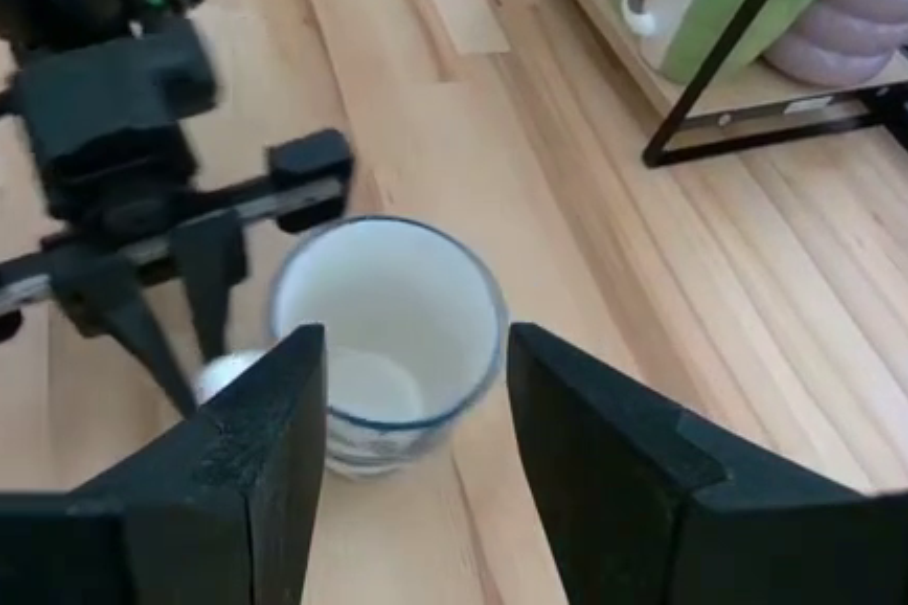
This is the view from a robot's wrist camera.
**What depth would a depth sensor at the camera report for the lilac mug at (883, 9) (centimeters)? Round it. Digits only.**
38

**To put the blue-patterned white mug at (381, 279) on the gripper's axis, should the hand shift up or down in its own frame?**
down

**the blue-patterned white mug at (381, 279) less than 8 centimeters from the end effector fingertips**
No.

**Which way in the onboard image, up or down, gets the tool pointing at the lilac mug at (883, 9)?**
up

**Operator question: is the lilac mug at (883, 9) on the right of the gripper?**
Yes.

